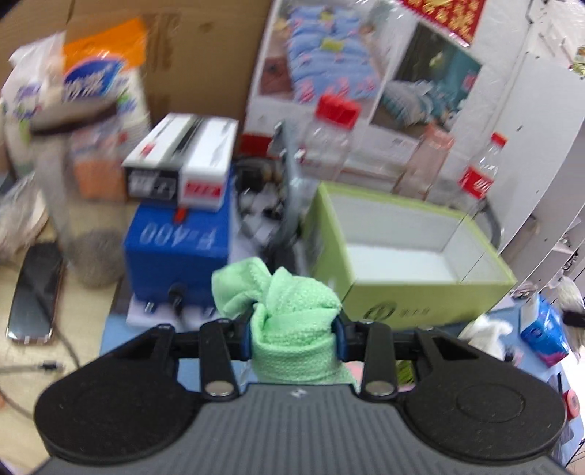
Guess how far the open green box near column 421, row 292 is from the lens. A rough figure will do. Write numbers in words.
Twenty-six centimetres.

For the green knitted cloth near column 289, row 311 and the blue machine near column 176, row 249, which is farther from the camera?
The blue machine.

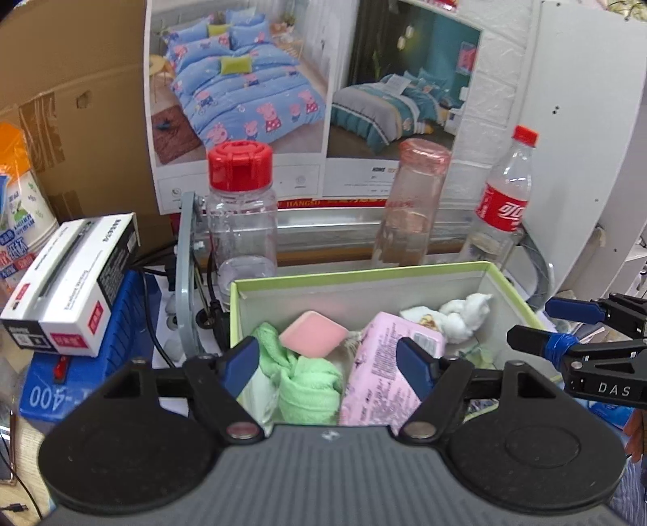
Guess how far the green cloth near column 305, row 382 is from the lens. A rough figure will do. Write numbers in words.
Twenty-two centimetres.

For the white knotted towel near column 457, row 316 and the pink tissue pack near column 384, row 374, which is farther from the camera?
The white knotted towel.

